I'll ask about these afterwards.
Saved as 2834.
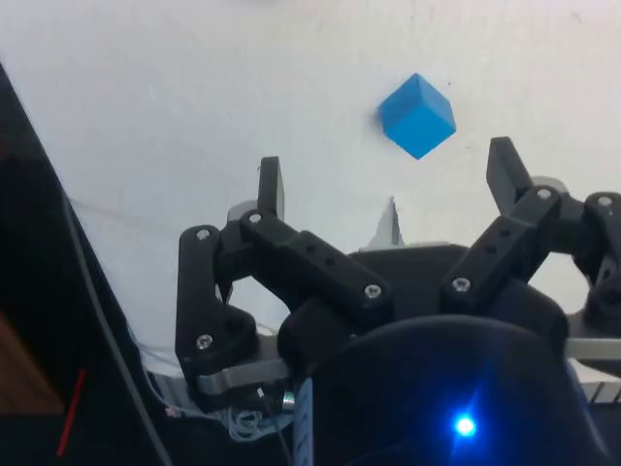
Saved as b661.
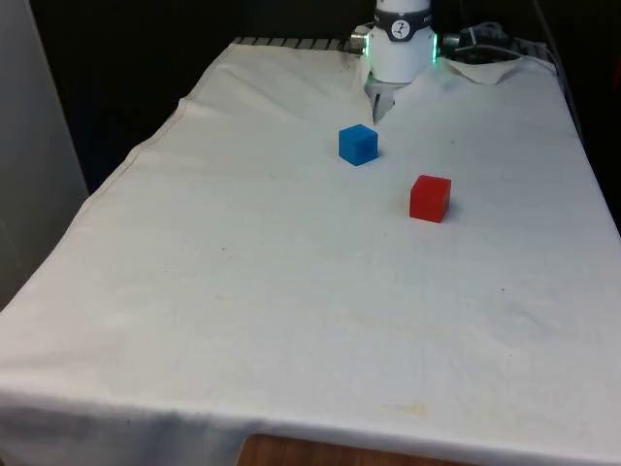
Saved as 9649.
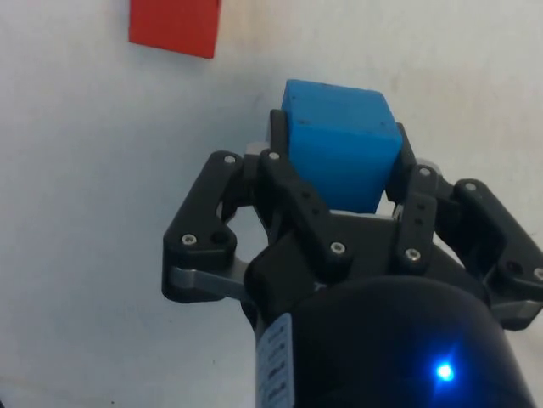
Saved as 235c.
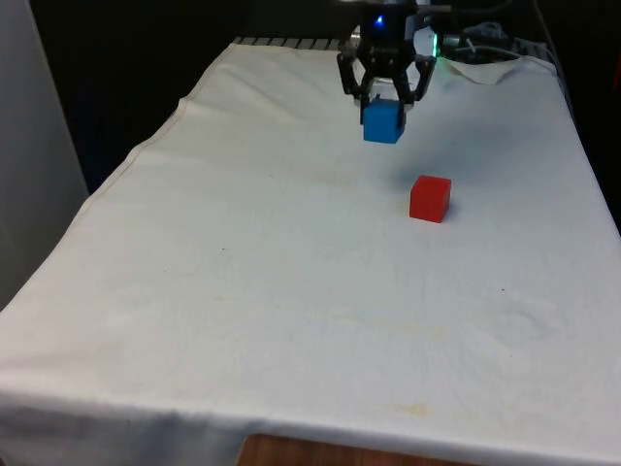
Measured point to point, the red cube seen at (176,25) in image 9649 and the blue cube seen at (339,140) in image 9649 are 140mm apart.
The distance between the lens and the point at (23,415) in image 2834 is 1116mm.
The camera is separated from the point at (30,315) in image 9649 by 488mm.
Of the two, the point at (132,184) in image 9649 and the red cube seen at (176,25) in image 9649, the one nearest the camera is the red cube seen at (176,25) in image 9649.
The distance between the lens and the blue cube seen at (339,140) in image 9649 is 207mm.
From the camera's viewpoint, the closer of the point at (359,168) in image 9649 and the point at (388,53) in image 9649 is the point at (359,168) in image 9649.
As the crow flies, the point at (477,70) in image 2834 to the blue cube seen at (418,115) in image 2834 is 82mm.
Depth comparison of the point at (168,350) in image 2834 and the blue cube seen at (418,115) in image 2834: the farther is the point at (168,350) in image 2834.
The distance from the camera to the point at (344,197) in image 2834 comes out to 682mm.
